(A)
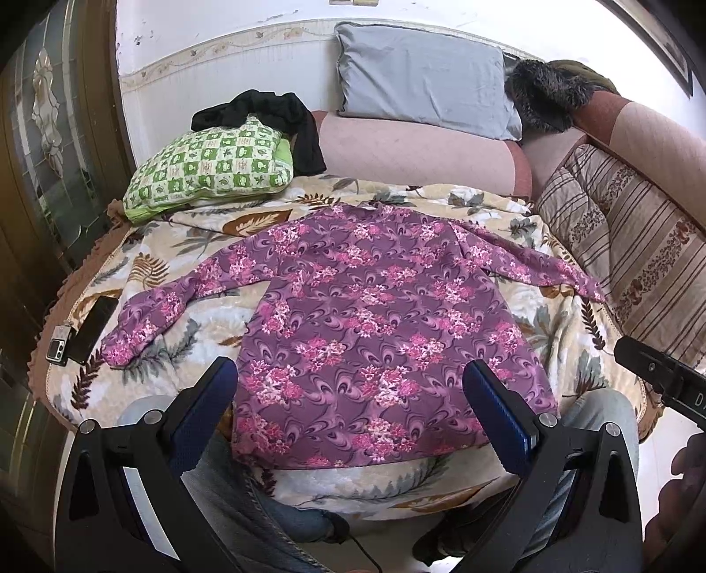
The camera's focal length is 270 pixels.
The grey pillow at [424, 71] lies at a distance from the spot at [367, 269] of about 70.1 cm.
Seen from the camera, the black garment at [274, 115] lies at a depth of 66.3 cm.
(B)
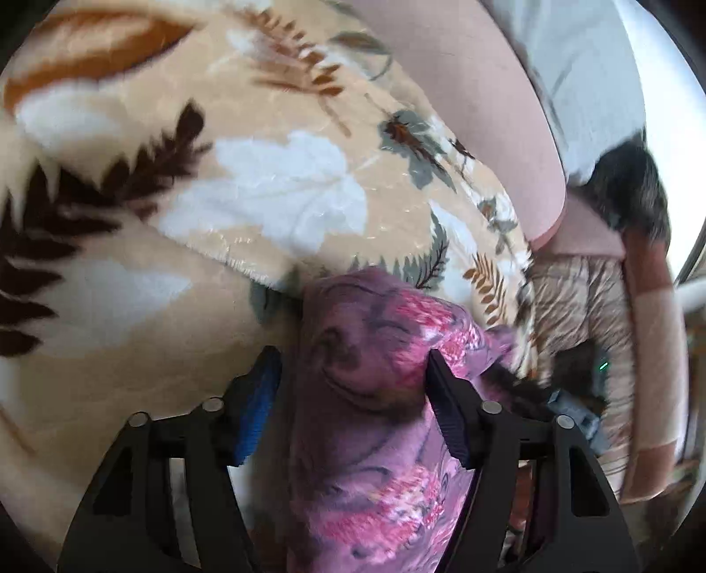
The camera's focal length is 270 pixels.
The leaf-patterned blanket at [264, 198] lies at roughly 12.7 cm from the camera.
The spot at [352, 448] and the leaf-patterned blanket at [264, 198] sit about 11.9 cm from each other.
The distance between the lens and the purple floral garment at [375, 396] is 9.2 cm.
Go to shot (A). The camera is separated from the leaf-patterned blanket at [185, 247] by 54.0 cm.
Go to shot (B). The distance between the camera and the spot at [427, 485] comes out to 8.6 cm.
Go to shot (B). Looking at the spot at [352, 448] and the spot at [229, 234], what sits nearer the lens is the spot at [352, 448].
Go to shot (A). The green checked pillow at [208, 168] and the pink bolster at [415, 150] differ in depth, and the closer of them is the green checked pillow.
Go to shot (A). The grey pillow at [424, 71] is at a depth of 63.3 cm.
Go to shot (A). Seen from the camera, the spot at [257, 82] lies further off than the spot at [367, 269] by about 25.4 cm.
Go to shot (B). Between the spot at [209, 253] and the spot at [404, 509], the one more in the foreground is the spot at [404, 509].
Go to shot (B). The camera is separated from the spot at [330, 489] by 7.6 cm.
